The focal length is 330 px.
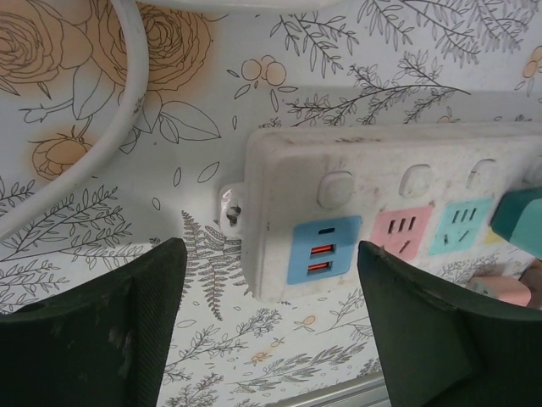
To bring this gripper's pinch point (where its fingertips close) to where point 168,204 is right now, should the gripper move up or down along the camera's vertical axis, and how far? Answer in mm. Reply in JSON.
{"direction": "up", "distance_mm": 18}

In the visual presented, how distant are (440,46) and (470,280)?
200 mm

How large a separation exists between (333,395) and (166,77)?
29.0 centimetres

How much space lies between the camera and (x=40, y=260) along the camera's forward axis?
0.139 meters

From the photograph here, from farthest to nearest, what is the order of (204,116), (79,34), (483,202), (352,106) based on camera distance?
(483,202), (352,106), (204,116), (79,34)

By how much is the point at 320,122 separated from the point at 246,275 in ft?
0.263

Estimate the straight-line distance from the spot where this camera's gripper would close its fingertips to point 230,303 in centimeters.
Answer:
6.0

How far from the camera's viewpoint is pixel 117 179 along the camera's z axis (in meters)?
0.134

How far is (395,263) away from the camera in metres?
0.111

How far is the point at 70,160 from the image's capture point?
0.124 meters

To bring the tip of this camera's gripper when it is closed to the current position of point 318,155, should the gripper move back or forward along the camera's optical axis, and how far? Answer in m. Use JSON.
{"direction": "back", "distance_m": 0.025}

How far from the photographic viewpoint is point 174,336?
0.188 m

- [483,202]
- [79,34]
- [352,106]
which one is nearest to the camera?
[79,34]

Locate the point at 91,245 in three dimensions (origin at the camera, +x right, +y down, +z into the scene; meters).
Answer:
(-0.077, 0.018, 0.144)

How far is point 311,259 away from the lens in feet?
0.496

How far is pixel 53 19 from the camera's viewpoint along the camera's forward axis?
0.103m

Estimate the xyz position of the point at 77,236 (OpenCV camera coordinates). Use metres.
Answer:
(-0.081, 0.014, 0.140)

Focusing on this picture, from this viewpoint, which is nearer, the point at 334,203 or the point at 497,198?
the point at 334,203

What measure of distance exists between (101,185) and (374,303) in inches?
4.58

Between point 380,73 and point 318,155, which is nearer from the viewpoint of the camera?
point 318,155

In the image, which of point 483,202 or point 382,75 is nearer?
point 382,75

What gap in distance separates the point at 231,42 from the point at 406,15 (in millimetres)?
78

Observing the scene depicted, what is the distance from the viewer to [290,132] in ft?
0.464

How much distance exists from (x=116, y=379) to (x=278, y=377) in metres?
0.189

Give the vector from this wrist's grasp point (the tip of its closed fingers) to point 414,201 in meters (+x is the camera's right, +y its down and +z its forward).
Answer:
(0.068, -0.020, 0.007)

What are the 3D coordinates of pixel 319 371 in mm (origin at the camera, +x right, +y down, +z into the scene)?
(41, 133, 262)

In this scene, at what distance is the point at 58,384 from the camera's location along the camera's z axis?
65 mm
